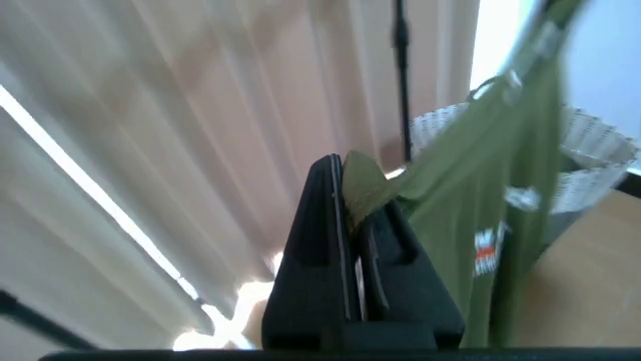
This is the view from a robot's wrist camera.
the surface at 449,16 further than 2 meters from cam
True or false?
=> false
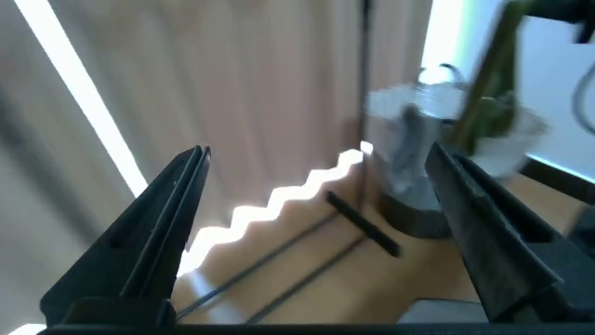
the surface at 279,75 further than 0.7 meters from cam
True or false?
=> true
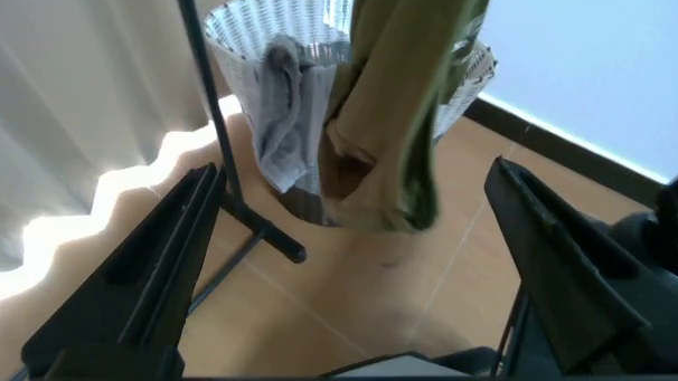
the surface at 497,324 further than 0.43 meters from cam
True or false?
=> true
